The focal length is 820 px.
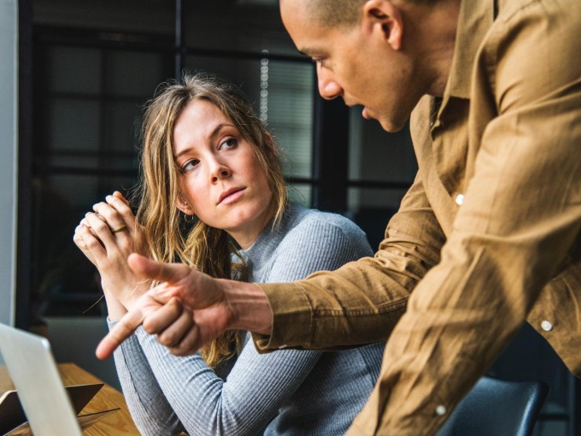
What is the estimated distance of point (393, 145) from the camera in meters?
3.81

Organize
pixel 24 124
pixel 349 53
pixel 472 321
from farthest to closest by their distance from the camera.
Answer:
1. pixel 24 124
2. pixel 349 53
3. pixel 472 321

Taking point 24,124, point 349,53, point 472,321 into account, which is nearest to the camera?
point 472,321

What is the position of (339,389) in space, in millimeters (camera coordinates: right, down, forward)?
(94, 327, 1568)

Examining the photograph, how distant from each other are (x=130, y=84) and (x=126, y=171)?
38 cm

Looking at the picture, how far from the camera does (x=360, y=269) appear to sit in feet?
4.03

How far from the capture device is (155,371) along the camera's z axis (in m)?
1.57

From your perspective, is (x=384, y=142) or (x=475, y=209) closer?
(x=475, y=209)

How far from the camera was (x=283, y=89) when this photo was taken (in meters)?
3.72

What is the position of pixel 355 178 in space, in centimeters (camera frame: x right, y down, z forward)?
(30, -18, 375)

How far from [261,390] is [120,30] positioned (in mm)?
2429

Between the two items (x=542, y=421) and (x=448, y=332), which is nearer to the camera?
(x=448, y=332)

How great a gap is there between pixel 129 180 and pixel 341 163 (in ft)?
3.10

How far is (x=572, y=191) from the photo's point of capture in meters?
0.82

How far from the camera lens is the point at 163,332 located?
991 millimetres

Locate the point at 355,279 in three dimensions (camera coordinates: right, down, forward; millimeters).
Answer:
(95, 89, 1198)

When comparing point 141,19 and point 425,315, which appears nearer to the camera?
point 425,315

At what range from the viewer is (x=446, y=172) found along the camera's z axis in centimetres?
113

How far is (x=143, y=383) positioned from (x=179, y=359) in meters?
0.14

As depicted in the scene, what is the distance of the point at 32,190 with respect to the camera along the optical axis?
3.47 metres

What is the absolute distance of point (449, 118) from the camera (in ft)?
3.55

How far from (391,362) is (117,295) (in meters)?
0.93

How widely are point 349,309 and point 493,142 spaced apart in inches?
15.6
